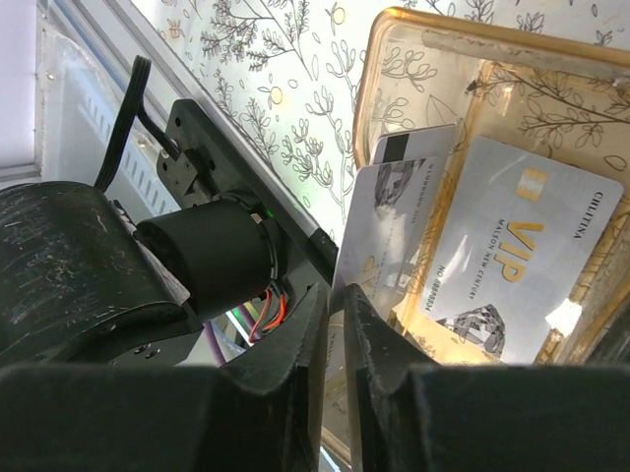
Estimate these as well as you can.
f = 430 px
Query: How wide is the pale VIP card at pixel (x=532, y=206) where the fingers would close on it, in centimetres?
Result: around 5.4 cm
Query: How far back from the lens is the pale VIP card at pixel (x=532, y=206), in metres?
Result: around 0.160 m
